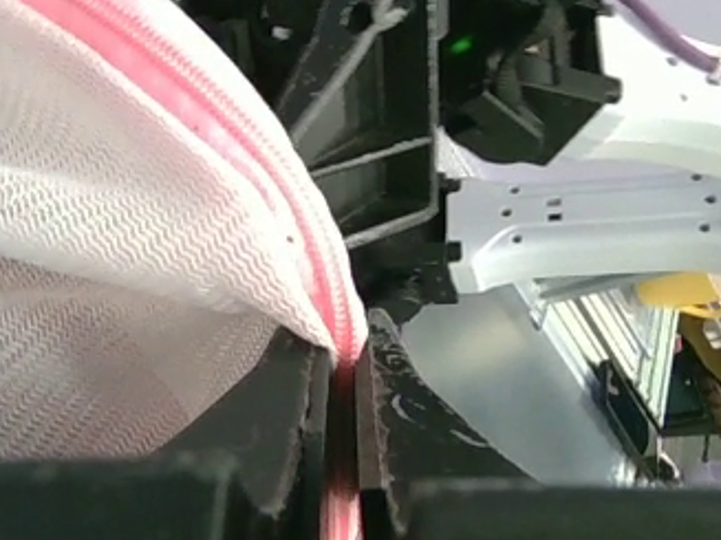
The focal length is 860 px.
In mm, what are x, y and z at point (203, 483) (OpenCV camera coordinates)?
(-6, 9, 36)

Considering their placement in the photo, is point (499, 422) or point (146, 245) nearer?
point (146, 245)

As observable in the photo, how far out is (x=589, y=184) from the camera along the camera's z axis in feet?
1.706

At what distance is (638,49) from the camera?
0.381 metres

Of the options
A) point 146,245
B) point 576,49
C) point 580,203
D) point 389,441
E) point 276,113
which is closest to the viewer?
point 389,441

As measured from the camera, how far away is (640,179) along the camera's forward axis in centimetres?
51.2

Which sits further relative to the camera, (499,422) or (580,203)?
(499,422)

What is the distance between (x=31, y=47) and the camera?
0.140m

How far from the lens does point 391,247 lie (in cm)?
53.1

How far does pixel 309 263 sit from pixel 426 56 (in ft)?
0.408

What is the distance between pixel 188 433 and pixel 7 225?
5.9cm

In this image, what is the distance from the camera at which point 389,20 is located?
226mm

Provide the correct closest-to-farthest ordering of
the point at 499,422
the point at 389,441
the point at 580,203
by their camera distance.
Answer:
the point at 389,441 < the point at 580,203 < the point at 499,422

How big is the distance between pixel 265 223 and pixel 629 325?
1.049 metres

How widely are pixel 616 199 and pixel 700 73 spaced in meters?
0.130

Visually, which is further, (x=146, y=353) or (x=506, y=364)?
(x=506, y=364)

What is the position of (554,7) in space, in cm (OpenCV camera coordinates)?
(7.5, -10.2, 32.6)

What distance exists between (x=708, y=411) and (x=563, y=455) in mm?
832

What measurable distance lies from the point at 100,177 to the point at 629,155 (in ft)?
1.037

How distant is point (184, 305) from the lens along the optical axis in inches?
5.27

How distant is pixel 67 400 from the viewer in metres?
0.134

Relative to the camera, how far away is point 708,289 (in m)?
1.070

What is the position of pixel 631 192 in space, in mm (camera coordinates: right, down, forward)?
(162, -46, 512)
